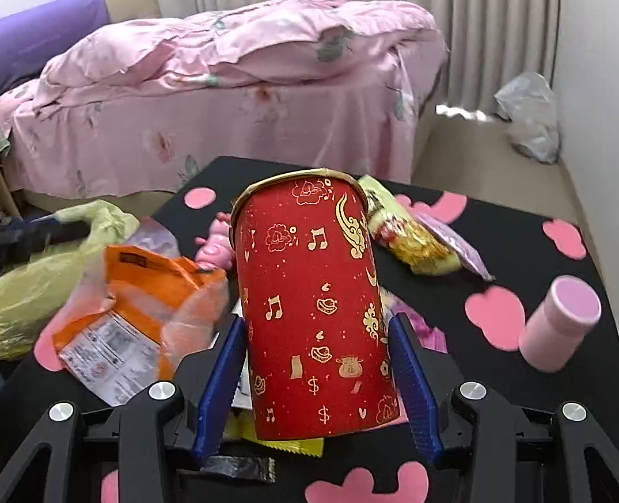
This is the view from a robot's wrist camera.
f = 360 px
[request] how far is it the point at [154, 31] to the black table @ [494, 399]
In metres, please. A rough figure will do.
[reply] ~0.91 m
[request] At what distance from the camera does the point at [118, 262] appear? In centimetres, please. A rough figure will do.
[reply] ~26 cm
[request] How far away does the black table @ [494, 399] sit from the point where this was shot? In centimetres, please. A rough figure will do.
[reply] ~7 cm
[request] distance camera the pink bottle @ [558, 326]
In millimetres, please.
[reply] ~216 mm
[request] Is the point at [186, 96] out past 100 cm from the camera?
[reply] no
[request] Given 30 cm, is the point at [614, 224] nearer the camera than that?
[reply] no
